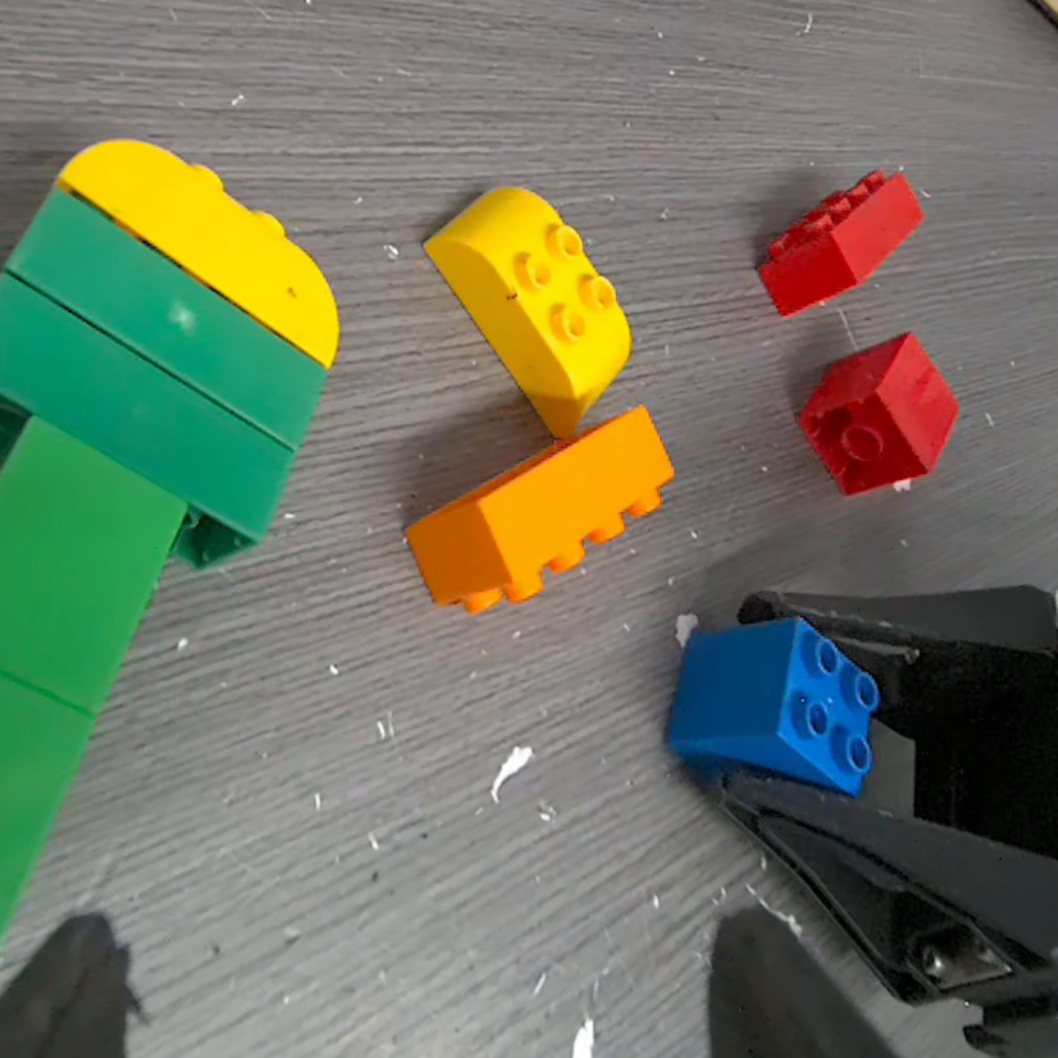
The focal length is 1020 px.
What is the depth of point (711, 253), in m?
0.35
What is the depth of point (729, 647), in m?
0.28
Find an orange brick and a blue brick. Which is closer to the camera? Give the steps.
Orange brick: pixel (520, 525), depth ≈ 22.8 cm
Blue brick: pixel (775, 695), depth ≈ 25.6 cm
Comparison: 22.8 < 25.6
Closer to the camera: orange brick
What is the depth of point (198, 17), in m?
0.26
